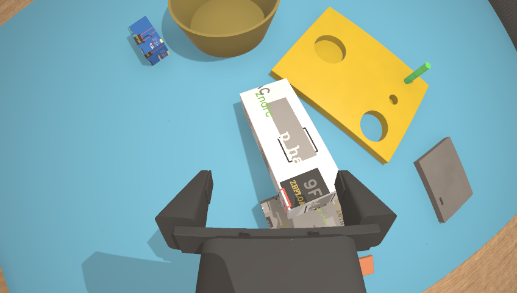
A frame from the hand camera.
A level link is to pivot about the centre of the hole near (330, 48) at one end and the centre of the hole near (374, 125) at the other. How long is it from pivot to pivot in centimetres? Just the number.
12.6
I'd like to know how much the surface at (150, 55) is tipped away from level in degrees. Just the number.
90
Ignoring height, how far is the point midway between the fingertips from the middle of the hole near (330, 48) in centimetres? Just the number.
21.0
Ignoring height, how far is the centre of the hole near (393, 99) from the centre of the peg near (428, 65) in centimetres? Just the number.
4.4
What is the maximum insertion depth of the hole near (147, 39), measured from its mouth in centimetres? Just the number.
0.3
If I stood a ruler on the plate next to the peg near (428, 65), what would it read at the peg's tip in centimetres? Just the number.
5.9
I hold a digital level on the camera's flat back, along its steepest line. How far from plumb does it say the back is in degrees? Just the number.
81
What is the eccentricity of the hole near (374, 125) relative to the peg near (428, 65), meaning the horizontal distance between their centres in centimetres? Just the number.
9.9
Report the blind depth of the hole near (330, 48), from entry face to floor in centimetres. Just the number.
1.5
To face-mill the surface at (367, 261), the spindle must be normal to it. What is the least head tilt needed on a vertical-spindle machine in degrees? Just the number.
1
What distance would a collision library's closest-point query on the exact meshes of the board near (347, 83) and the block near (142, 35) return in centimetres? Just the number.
15.4
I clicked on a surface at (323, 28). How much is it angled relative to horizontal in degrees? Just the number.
0
